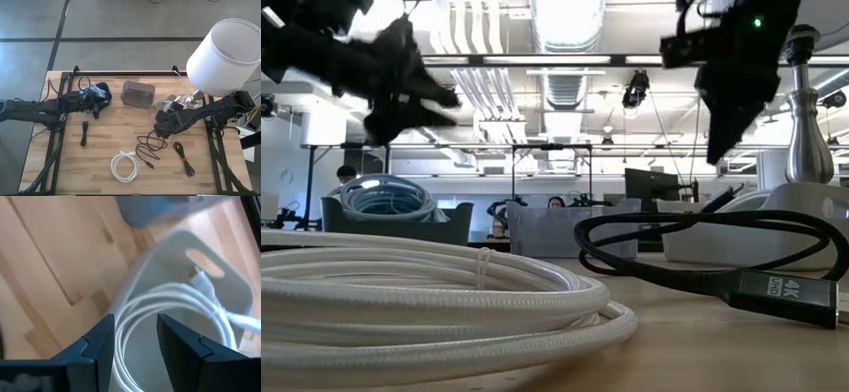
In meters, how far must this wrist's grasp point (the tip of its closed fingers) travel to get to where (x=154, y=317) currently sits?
0.14

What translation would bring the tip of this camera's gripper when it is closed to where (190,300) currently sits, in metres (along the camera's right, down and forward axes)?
(0.059, -0.011, 0.087)

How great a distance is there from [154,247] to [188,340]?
125 mm

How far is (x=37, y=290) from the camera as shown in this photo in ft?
0.62

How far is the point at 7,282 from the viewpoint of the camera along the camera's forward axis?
17.8 centimetres

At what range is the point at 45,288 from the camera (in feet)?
0.63

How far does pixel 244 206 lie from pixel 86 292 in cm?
34.3

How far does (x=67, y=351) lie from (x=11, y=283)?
15.8 centimetres

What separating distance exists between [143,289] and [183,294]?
58mm

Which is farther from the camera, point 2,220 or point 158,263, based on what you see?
point 158,263

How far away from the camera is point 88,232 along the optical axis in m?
0.21

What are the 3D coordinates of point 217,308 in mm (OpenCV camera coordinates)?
(93, 15, 193)

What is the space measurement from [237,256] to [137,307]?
0.788 feet

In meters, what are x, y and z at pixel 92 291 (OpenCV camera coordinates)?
(-0.046, -0.003, 0.215)

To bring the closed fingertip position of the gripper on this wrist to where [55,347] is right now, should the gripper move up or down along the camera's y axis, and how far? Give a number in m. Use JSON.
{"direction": "down", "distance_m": 0.042}

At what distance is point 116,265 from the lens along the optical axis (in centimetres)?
22.9

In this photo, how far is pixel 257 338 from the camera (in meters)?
0.34

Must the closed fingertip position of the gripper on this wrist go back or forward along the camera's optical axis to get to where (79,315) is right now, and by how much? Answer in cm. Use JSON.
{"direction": "forward", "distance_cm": 9.8}

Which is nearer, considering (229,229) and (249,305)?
(249,305)

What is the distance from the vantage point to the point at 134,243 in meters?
0.24

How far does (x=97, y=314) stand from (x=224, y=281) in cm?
16.1

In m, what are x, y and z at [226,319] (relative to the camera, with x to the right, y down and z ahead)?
(0.104, 0.028, 0.194)

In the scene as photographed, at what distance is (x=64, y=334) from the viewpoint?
201 mm

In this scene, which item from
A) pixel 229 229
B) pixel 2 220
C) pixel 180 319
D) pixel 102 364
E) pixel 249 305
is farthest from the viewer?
pixel 229 229

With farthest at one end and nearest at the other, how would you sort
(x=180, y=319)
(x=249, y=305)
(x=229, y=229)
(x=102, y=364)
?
(x=229, y=229) > (x=180, y=319) > (x=249, y=305) > (x=102, y=364)

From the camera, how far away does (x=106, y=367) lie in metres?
0.07

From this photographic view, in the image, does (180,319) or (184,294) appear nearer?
(184,294)
